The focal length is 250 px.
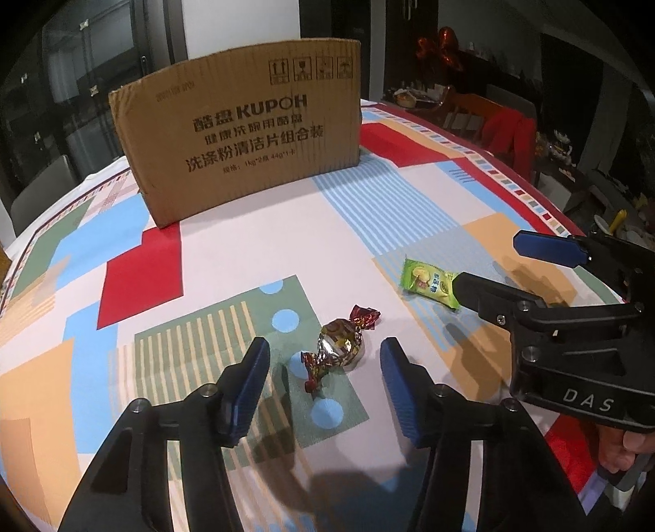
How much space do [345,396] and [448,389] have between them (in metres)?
0.066

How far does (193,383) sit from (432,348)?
0.146 metres

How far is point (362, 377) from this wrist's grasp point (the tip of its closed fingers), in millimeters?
29

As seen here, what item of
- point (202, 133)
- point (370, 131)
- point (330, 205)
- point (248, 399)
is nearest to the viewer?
point (248, 399)

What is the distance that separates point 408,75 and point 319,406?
2.850 m

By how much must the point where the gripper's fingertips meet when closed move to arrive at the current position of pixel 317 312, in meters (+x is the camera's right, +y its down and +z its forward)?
(-0.004, -0.013, 0.028)

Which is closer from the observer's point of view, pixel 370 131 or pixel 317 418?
pixel 317 418

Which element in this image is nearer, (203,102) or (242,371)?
(242,371)

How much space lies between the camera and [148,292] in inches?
6.69

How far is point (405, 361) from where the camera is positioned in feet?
0.307

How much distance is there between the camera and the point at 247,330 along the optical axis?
15.0 centimetres

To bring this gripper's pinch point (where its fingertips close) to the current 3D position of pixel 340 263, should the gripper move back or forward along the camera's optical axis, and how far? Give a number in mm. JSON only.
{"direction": "forward", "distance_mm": 52}

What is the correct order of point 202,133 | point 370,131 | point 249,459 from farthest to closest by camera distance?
1. point 370,131
2. point 202,133
3. point 249,459

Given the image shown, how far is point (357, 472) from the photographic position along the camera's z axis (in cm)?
9.8

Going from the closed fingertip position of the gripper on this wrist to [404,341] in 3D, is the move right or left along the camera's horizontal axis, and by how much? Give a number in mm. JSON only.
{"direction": "right", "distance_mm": 48}

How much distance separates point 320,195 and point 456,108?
772 millimetres

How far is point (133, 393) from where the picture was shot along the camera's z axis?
0.388 ft

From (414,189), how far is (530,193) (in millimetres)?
209

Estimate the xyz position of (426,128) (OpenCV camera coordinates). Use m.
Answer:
(0.198, -0.292, 0.397)

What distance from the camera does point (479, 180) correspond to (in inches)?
10.63

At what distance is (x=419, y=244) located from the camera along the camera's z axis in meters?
0.193

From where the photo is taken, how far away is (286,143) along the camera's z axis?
0.701 feet

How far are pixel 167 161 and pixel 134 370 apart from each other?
0.559ft

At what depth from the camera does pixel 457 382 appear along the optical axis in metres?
0.124

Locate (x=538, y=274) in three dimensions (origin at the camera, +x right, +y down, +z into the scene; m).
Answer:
(0.198, -0.003, 0.171)

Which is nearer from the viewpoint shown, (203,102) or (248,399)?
(248,399)

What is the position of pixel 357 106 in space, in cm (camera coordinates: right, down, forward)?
(3.4, -17.5, 21.2)
